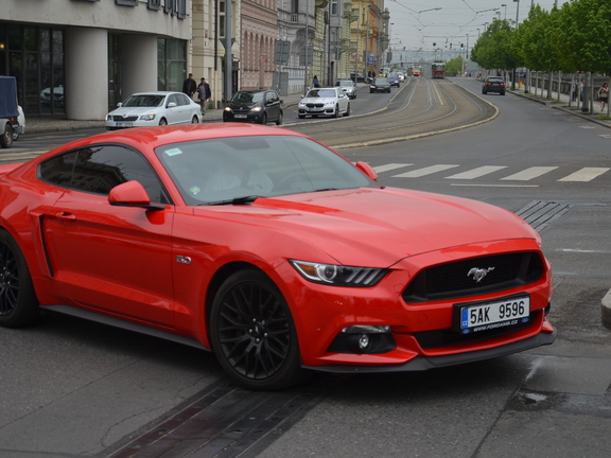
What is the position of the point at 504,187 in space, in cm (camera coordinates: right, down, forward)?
(343, -72, 1714)

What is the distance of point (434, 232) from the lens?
505 centimetres

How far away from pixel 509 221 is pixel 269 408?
172 centimetres

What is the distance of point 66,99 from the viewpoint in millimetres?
42769

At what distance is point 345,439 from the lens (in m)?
4.40

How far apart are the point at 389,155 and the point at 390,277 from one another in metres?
20.0

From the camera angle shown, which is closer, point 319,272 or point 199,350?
point 319,272

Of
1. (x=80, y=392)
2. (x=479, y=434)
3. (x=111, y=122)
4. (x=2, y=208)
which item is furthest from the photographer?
(x=111, y=122)

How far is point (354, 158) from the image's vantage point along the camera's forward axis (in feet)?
76.7

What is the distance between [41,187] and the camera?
6.61 metres

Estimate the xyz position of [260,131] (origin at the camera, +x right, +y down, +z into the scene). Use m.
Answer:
(-0.29, -0.63, 6.47)

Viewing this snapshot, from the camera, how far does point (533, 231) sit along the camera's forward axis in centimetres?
551

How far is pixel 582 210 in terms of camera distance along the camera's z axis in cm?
1374

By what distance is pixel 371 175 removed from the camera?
6787 millimetres

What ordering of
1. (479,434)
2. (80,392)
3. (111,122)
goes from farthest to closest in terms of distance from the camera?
1. (111,122)
2. (80,392)
3. (479,434)

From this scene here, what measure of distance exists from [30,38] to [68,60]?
7.32 feet

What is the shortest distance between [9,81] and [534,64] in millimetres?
56385

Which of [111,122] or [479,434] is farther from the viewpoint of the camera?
[111,122]

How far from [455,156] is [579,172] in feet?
15.1

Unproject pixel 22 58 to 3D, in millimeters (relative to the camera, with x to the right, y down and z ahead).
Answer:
(-11920, -7179, 41762)

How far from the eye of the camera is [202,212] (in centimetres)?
546

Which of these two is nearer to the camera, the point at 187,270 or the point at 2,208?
the point at 187,270

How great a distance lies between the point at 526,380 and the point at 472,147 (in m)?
22.6
